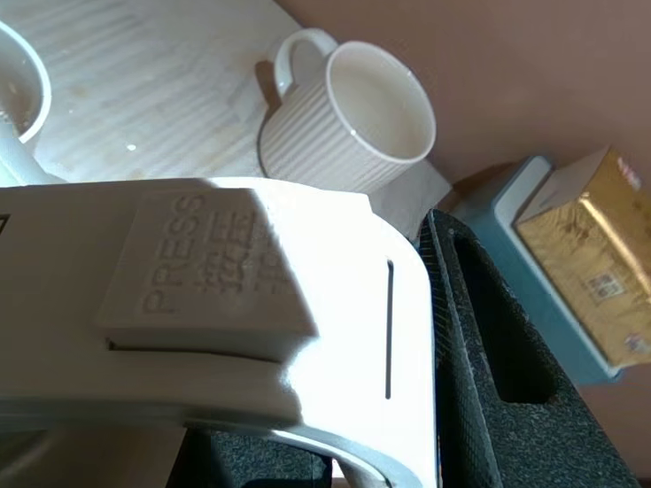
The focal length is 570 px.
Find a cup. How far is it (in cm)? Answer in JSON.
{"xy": [349, 130], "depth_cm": 35.2}
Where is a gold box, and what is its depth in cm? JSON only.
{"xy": [609, 251], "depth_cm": 38.7}
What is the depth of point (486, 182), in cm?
54.2
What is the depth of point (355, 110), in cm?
42.6
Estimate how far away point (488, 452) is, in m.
0.068
